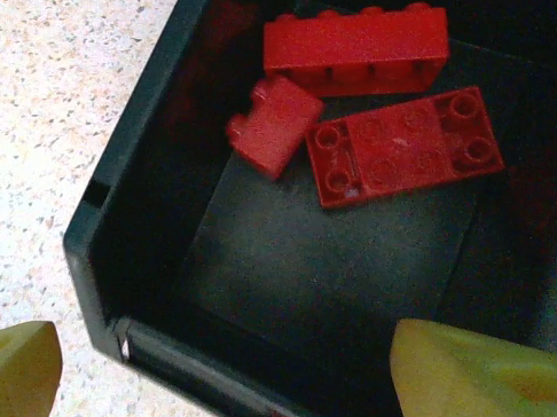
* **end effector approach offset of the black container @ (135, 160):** 4.7 centimeters
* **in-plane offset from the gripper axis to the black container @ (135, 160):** Left: 2.5 centimeters, up: 2.0 centimeters
